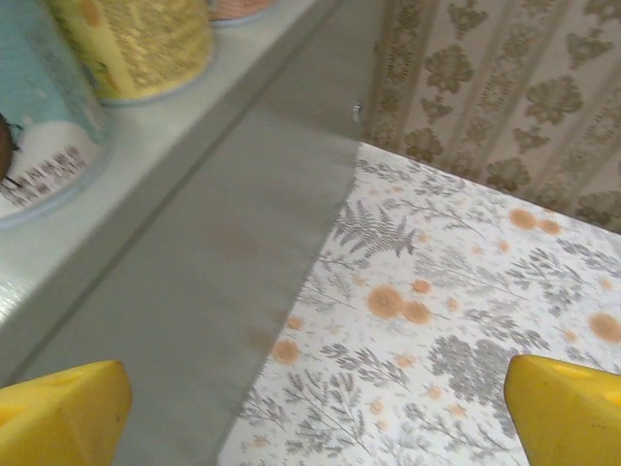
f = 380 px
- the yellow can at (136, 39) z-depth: 142mm
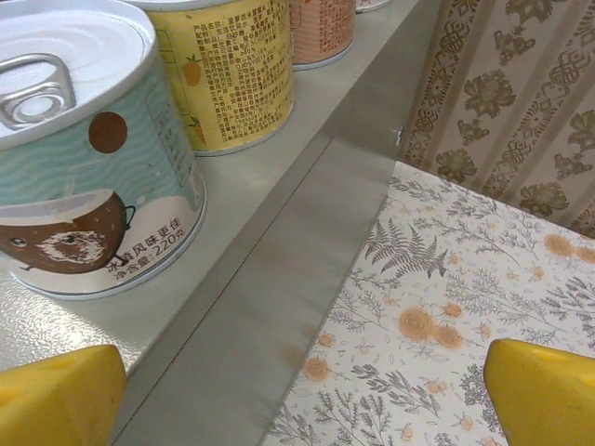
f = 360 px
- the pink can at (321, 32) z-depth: 181mm
